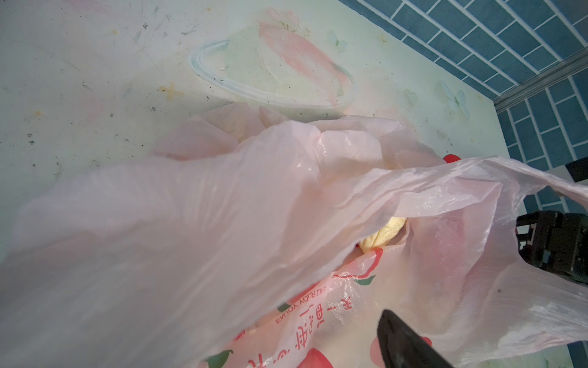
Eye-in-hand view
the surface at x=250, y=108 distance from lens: 26.1 cm
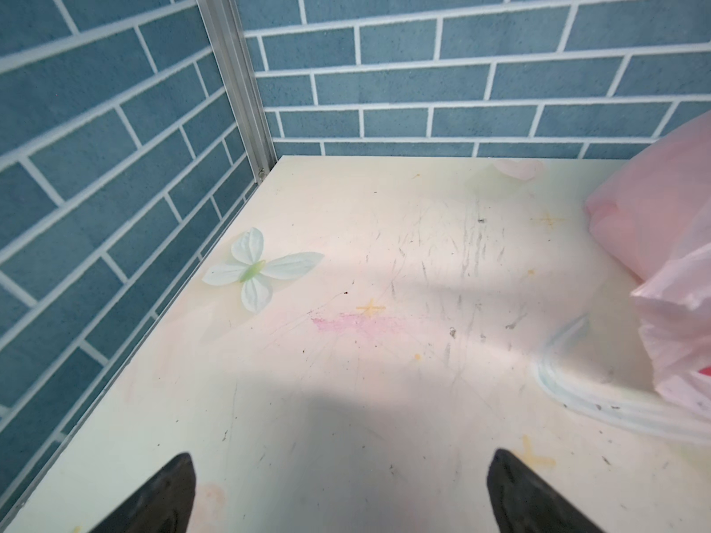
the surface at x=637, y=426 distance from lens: 17.6 cm
